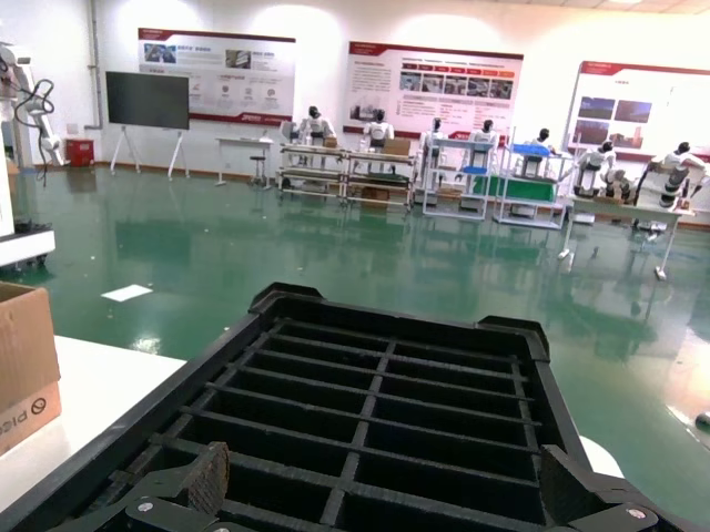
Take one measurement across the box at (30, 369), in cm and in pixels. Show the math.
Physical size: about 17.0 cm
Endpoints: (30, 287), (30, 435)
Apparent size = 435 - 287 = 148 px
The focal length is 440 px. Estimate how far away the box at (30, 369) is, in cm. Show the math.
Depth = focal length * physical size / apparent size = 440 * 17.0 / 148 = 50.5 cm
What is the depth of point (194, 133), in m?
6.41
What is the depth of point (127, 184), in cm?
588.6
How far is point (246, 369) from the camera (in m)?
0.43
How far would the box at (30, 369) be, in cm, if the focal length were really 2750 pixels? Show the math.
Depth = focal length * physical size / apparent size = 2750 * 17.0 / 148 = 315.9 cm
